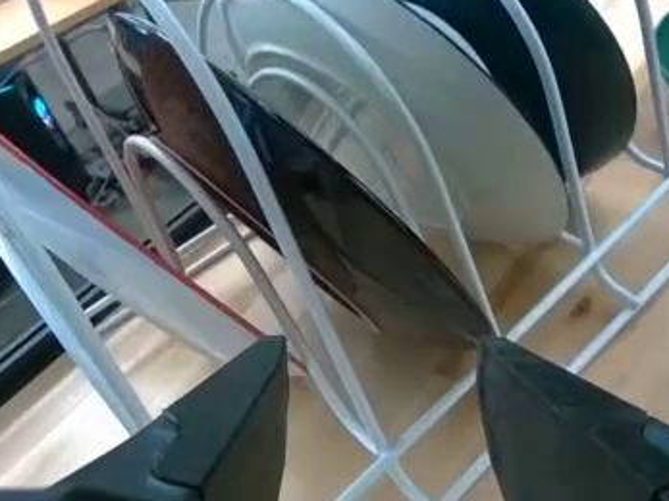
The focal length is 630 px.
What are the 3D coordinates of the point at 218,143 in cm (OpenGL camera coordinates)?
(-3.8, 3.5, -20.4)

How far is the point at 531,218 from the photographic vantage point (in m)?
0.283

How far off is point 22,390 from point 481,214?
0.303 meters

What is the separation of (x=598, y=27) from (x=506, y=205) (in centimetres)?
9.1

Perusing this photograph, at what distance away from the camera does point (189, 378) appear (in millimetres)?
355

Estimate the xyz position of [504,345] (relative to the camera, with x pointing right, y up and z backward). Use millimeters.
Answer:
(28, -16, -102)

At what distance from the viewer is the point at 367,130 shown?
255 mm

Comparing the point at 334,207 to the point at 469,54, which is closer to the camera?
the point at 334,207

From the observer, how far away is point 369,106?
0.814 feet

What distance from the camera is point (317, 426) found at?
30.4 cm

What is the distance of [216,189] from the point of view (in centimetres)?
23.0

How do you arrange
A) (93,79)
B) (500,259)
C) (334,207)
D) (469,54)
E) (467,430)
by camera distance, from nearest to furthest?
1. (334,207)
2. (469,54)
3. (467,430)
4. (500,259)
5. (93,79)

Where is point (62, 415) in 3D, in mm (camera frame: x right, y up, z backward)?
(-160, -97, -363)

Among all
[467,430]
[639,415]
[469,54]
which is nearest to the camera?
[639,415]

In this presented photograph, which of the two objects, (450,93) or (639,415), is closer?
(639,415)

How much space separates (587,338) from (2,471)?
0.317 m

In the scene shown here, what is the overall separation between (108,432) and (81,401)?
0.124 feet

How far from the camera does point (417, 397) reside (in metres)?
0.299

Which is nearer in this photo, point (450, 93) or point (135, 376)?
point (450, 93)

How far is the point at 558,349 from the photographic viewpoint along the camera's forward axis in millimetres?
297

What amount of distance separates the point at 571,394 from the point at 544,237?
0.228 metres

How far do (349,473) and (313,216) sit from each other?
0.131m

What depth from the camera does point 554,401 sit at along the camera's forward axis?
0.079m
